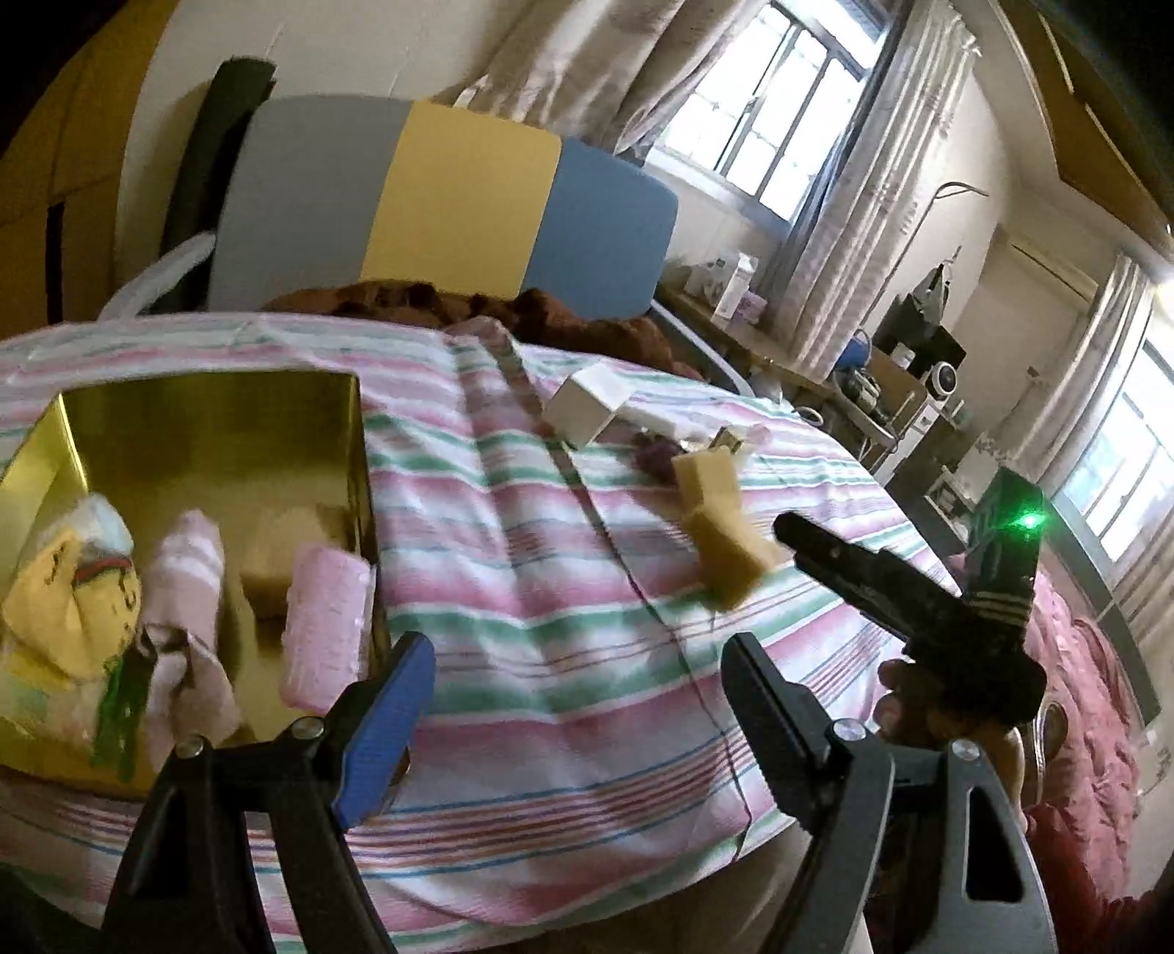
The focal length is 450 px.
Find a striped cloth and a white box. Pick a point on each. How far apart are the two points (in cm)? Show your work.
Striped cloth: at (529, 529), depth ~ 31.2 cm
White box: at (588, 404), depth ~ 38.7 cm
Gap across the image ~ 11.4 cm
Depth gap = 38.7 - 31.2 = 7.5 cm
Distance = sqrt(gap across the image**2 + depth gap**2) = sqrt(11.4**2 + 7.5**2) = 13.6 cm
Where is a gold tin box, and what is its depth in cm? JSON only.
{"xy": [206, 412], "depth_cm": 24.3}
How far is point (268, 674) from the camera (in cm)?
17.2
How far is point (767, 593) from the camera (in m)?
0.369
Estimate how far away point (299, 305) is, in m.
0.581
